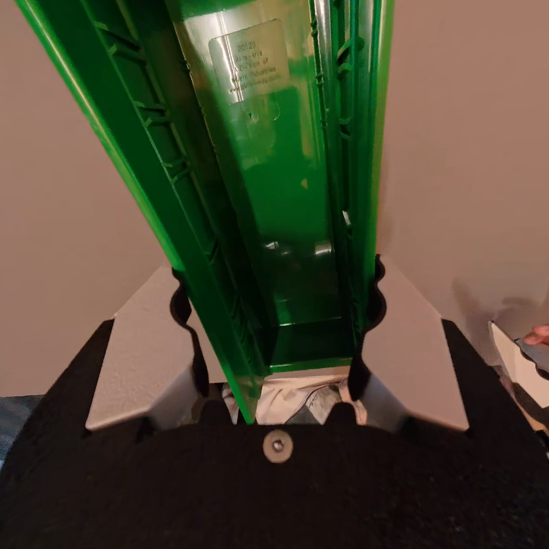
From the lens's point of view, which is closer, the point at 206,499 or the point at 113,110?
the point at 206,499

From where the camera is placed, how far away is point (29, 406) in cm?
210.3

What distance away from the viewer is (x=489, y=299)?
348 mm

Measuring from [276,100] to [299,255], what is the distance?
4.15 inches

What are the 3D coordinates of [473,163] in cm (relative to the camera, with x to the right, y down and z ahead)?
(21.0, -11.6, 25.4)

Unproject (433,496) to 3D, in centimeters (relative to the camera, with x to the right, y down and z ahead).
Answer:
(2.8, 3.9, 4.2)

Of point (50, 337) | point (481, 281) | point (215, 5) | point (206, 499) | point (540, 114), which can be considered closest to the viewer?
point (206, 499)

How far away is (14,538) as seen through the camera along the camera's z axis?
1.66 inches

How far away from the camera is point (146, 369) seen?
0.229 ft

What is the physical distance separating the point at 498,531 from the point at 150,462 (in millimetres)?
62

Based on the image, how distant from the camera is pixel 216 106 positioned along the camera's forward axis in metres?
0.154

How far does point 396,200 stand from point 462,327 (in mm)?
249

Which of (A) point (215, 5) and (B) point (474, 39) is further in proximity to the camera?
(B) point (474, 39)

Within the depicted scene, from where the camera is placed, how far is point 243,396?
16.8cm

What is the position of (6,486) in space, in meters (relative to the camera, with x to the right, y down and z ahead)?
(-0.052, 0.041, 0.048)

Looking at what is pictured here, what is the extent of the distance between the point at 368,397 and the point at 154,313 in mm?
76

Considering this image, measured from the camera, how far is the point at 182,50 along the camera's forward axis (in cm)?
14.3

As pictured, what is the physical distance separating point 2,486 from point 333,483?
6.3cm

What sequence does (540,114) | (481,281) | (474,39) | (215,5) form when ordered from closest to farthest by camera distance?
(215,5) → (474,39) → (540,114) → (481,281)

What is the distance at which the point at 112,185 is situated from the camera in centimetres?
28.7

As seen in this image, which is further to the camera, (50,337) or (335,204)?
(50,337)

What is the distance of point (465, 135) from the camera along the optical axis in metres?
0.242

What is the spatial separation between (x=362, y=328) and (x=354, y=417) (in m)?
0.097
